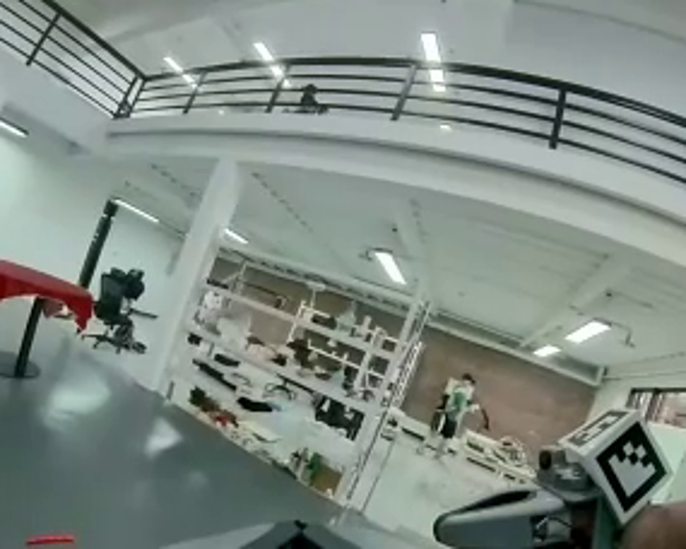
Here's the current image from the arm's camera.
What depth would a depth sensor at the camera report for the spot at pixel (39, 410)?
The picture puts the spot at pixel (39, 410) at a depth of 1.74 metres.

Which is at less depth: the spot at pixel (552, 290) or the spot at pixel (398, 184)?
The spot at pixel (552, 290) and the spot at pixel (398, 184) differ in depth, and the closer of them is the spot at pixel (398, 184).

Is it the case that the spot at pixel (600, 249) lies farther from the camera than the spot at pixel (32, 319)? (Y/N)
Y.

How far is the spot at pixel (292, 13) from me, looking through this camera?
Along the camera's viewing axis, the spot at pixel (292, 13) is 5.77 metres out.

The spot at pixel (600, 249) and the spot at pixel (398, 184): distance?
The spot at pixel (398, 184) lies at a distance from the spot at pixel (600, 249) of about 1.55 metres.

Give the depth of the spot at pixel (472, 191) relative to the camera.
The spot at pixel (472, 191) has a depth from the camera of 2.56 metres.

